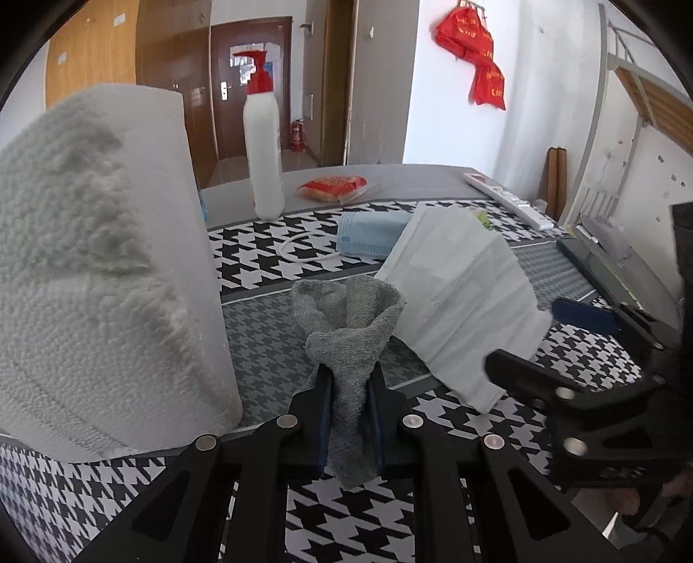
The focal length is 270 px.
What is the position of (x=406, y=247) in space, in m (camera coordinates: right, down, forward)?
(0.045, -0.042, 0.199)

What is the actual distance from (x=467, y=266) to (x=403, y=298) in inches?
2.91

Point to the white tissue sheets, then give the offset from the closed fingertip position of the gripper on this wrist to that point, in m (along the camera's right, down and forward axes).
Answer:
(459, 299), offset (0.074, -0.036, 0.036)

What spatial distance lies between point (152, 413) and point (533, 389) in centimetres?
16.4

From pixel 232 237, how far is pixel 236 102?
3571 millimetres

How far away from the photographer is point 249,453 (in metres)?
0.062

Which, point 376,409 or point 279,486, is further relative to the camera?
point 376,409

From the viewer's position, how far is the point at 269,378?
15.5cm

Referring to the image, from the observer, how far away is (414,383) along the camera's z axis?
0.157m

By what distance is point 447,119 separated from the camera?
1.093 meters

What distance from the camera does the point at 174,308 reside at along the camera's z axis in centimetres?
7.2

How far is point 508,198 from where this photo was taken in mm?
356

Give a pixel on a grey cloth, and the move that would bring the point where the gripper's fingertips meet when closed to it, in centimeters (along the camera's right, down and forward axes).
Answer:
[347,338], offset (0.0, -2.0, -2.3)

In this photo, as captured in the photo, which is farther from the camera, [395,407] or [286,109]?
[286,109]

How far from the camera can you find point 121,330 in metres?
0.055

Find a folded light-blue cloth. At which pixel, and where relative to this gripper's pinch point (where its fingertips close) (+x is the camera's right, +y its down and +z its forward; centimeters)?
(368, 236), offset (1.8, -9.1, 9.5)

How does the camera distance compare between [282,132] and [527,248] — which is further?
[282,132]

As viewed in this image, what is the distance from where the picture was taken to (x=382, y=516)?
0.331 feet

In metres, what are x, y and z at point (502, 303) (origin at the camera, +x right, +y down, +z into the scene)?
(0.116, 0.002, 0.177)

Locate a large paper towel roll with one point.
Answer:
(100, 269)

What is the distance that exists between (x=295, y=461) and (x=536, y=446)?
155 millimetres

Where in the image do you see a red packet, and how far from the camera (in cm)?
[334, 189], 30.9 cm

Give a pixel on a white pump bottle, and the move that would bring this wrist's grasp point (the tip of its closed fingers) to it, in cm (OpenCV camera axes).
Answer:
(263, 165), offset (-8.7, -17.6, 11.0)
